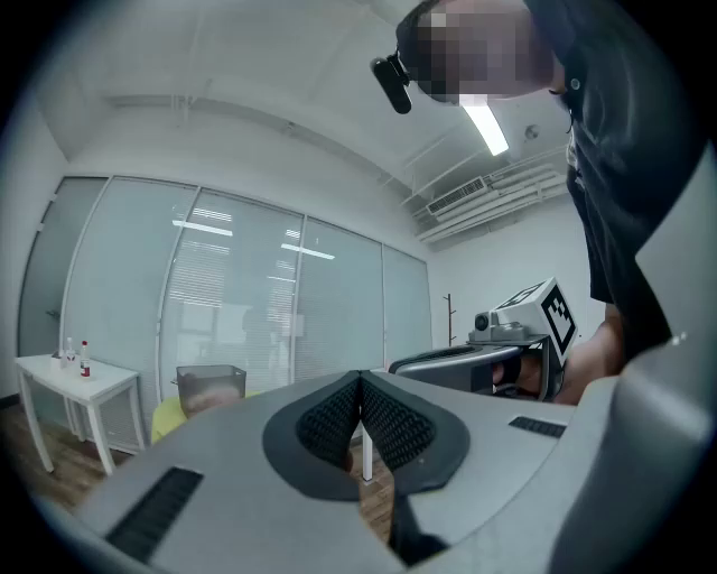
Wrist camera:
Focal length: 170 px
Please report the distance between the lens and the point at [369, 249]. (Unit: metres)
2.125 metres or so.
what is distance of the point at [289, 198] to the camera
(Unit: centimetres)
161.3 centimetres, roughly.
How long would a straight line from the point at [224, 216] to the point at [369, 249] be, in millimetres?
roughly 1617 millimetres
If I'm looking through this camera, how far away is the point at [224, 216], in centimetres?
Approximately 121.7 centimetres.
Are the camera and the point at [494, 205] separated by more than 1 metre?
yes
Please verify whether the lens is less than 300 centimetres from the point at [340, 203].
yes
